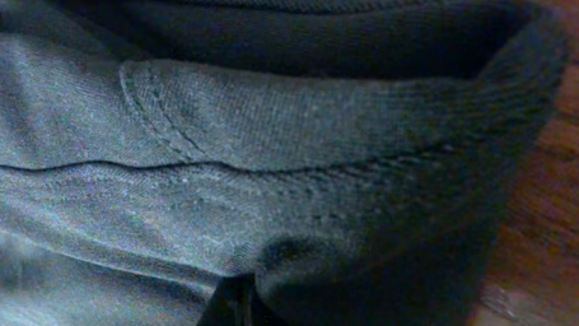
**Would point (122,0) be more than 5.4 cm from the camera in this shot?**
yes

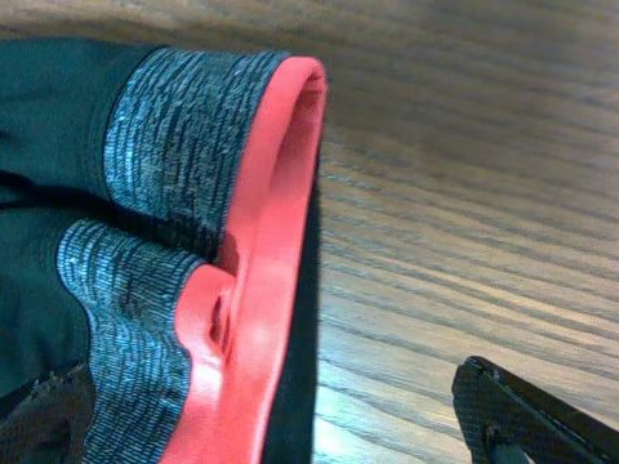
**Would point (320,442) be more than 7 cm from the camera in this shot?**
yes

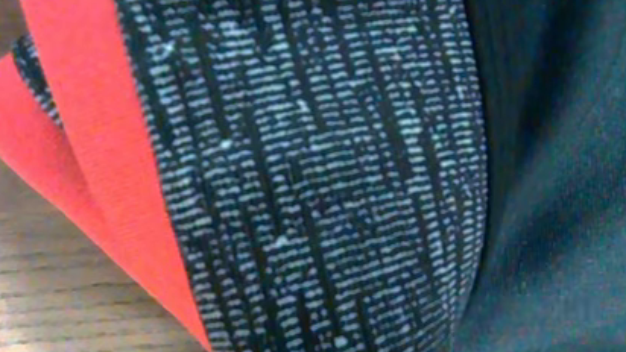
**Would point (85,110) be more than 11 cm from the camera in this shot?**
no

